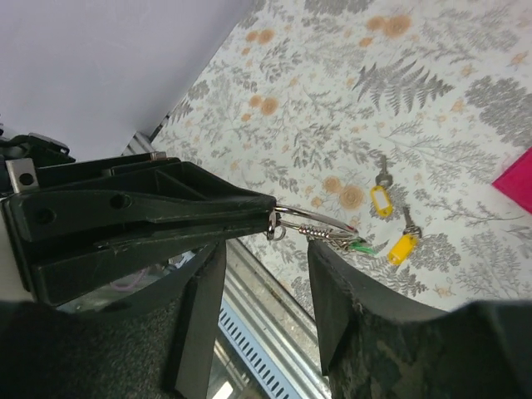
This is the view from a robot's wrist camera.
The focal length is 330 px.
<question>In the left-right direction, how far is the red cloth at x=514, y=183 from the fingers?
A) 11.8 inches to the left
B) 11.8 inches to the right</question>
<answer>B</answer>
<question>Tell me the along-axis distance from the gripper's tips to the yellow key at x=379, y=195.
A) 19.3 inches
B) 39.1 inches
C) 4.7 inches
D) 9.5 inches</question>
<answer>D</answer>
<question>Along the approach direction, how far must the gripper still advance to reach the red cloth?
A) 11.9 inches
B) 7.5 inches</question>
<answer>B</answer>
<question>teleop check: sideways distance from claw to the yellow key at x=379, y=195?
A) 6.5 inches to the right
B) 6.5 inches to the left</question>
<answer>A</answer>
